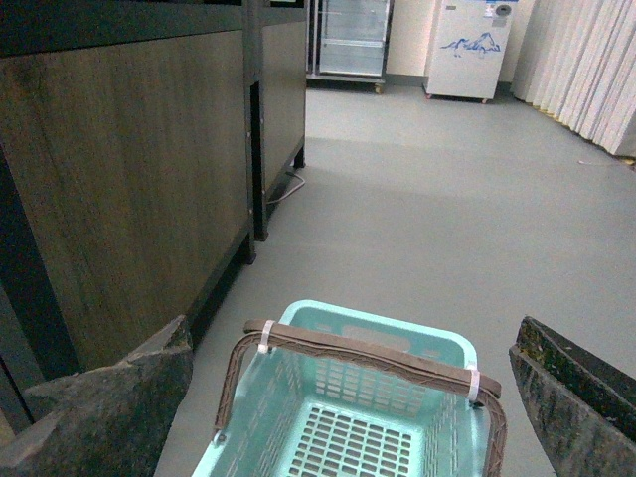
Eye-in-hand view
Tell me the distance from the viewpoint to the point at column 94, row 278. No need to be exact. Write numbers in words.
=> Forty-two centimetres.
camera to the point at column 65, row 382 distance pls
No need to be exact. Write numbers in words.
=> Seven centimetres.
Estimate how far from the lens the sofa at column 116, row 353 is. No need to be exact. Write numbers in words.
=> Not found.
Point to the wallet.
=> Not found.
Find a turquoise basket and give the pixel.
=> column 397, row 326
